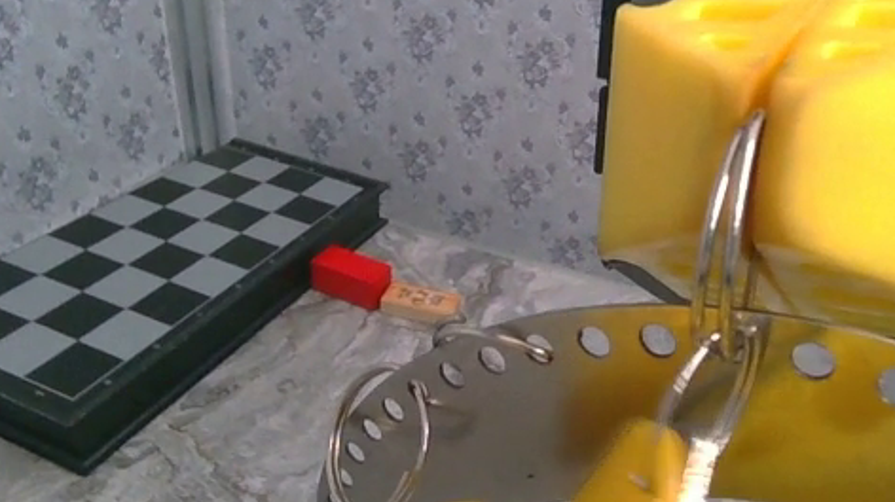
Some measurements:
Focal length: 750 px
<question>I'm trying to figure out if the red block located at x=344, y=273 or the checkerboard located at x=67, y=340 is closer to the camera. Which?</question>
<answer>the checkerboard</answer>
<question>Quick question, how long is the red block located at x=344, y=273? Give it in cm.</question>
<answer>approx. 6.7 cm</answer>
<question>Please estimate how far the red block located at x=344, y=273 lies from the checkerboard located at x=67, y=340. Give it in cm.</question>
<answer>approx. 19.8 cm</answer>
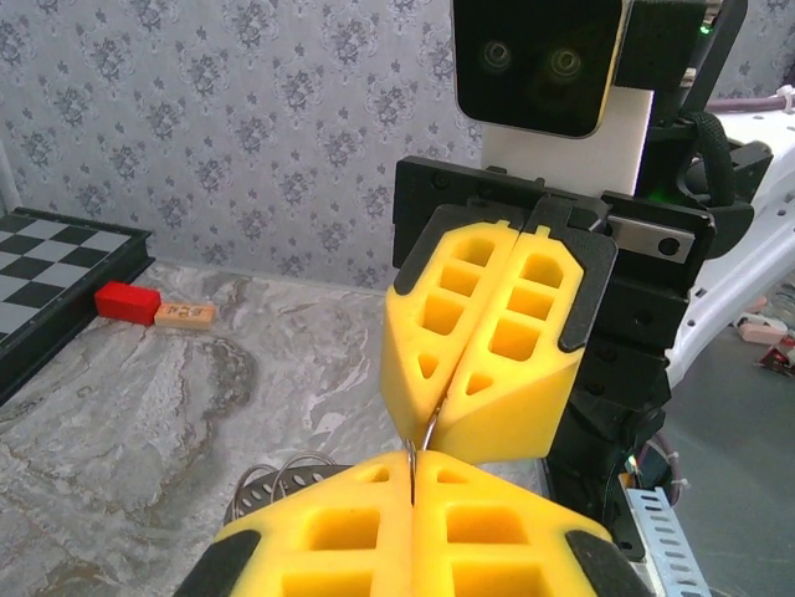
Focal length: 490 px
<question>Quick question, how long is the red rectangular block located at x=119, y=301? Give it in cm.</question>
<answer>approx. 6.7 cm</answer>
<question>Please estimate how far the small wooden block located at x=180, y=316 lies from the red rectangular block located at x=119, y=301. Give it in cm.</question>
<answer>approx. 6.4 cm</answer>
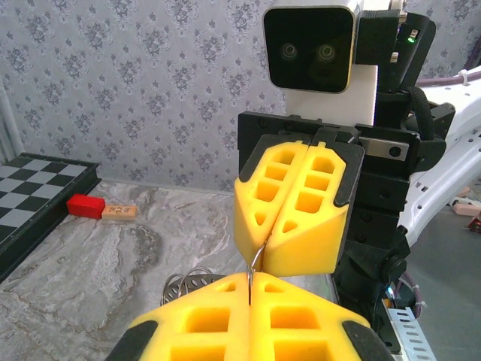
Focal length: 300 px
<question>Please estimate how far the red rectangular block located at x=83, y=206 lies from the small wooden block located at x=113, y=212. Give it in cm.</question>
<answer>approx. 5.4 cm</answer>
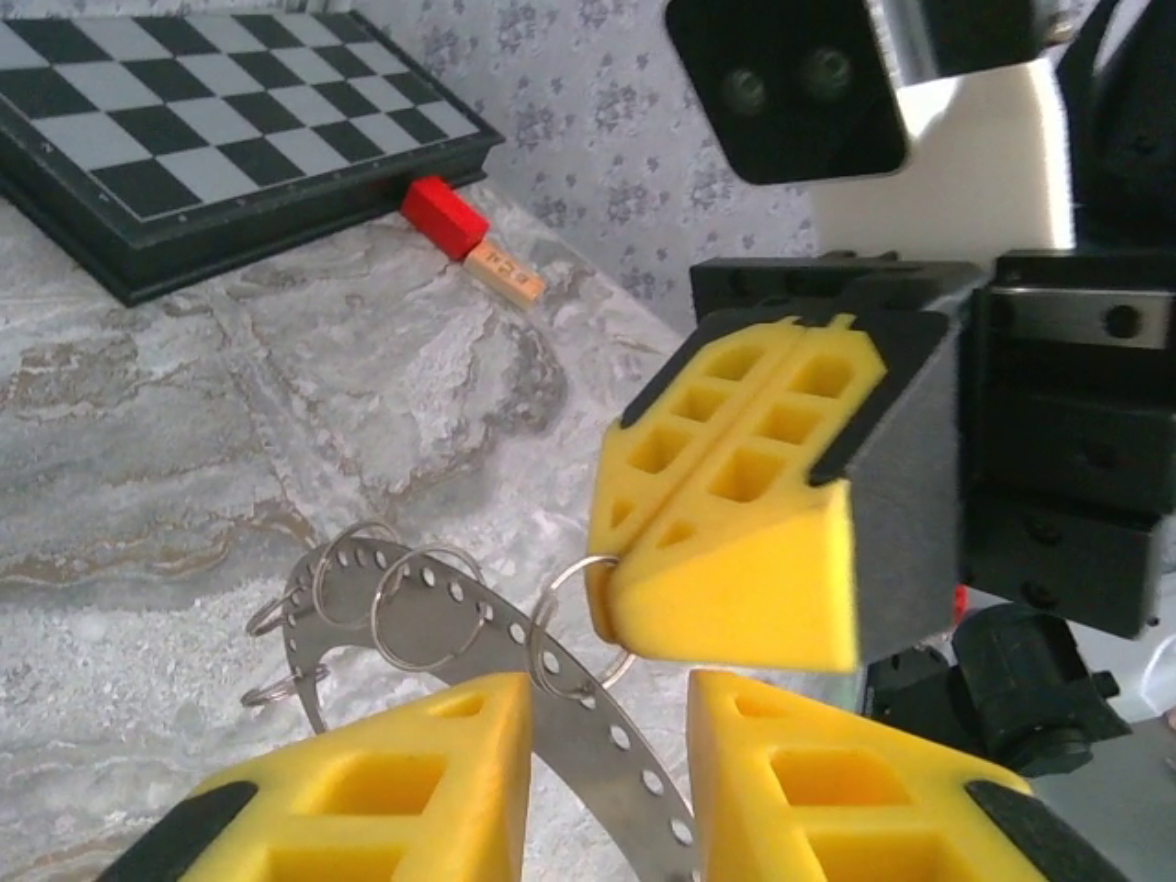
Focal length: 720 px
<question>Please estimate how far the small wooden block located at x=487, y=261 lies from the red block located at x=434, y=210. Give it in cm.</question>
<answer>approx. 5.4 cm</answer>
